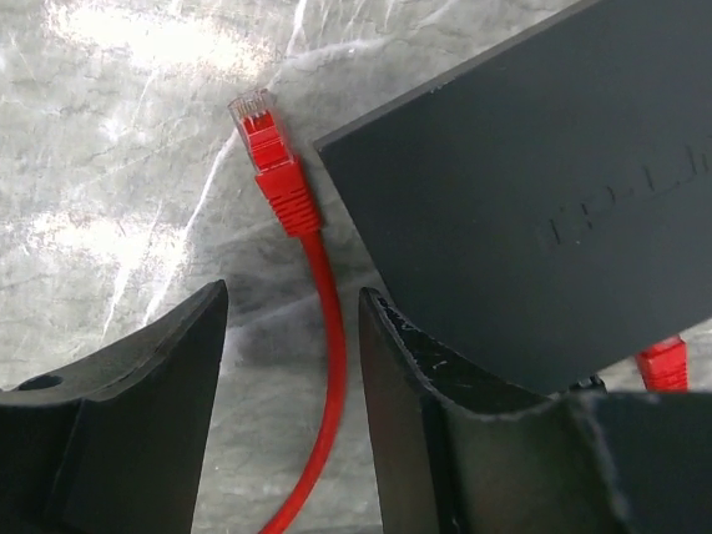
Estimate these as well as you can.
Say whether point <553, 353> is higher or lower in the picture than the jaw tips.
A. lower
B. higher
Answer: A. lower
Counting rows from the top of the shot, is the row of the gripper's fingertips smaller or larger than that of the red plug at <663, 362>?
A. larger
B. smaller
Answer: B. smaller
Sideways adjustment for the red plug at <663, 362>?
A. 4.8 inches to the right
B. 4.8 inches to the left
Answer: A. 4.8 inches to the right
